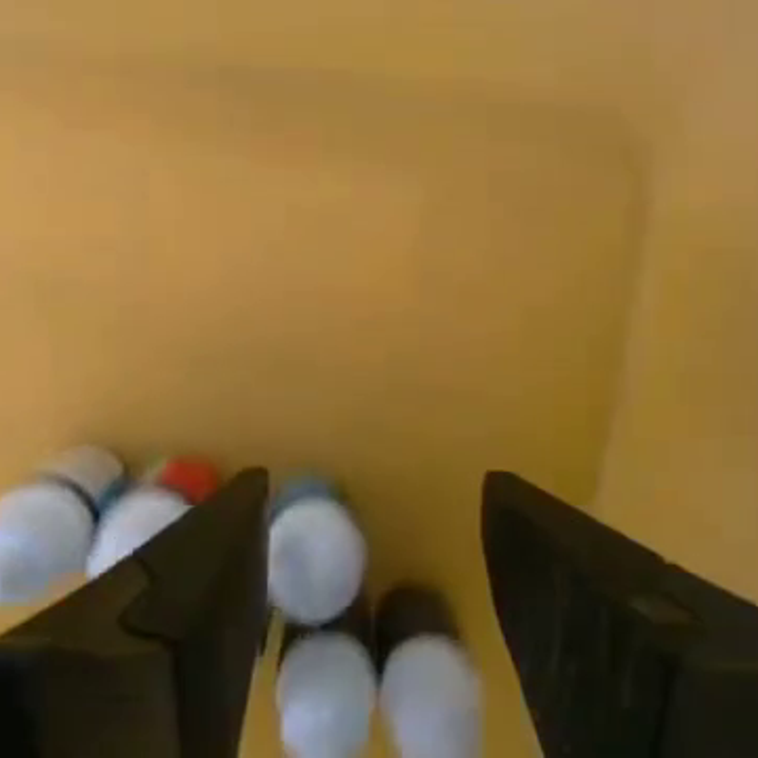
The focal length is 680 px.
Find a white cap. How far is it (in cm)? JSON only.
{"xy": [325, 683], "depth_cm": 11.7}
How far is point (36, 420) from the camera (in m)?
0.150
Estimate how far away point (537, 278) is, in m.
0.140
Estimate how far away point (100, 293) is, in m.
0.146
